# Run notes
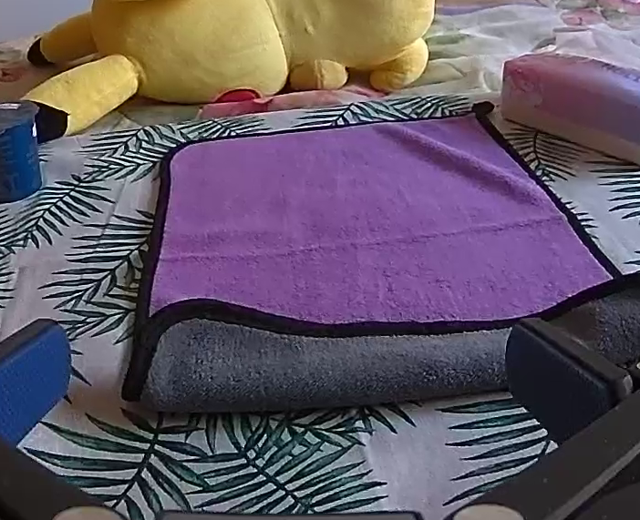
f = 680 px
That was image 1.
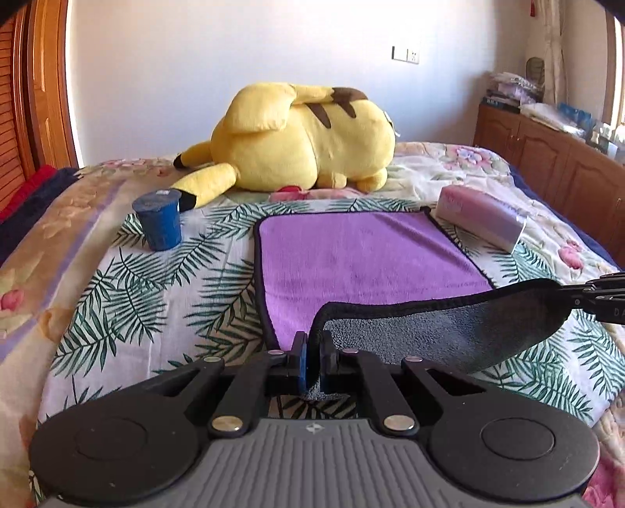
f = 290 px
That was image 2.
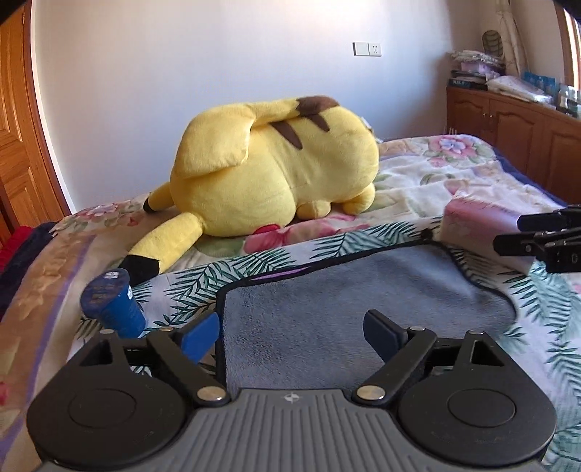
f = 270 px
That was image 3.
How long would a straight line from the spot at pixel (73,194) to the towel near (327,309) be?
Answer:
~174.5 centimeters.
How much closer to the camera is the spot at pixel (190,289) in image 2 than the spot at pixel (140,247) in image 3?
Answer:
5.6 centimeters.
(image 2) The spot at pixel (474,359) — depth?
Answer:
~17.9 centimeters.
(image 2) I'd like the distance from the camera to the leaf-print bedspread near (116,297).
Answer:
~26.9 centimeters.
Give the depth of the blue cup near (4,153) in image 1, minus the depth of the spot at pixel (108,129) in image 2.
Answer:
-69.6 centimeters.
